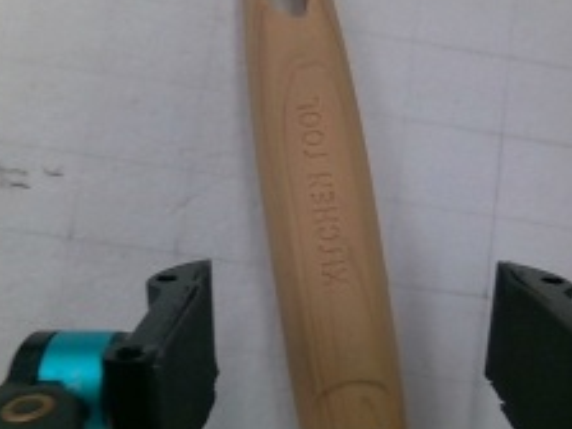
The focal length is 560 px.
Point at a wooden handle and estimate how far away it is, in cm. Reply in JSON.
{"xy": [307, 128], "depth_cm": 11.3}
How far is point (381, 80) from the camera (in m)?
0.132
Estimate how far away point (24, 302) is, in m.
0.123
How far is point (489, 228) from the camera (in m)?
0.131
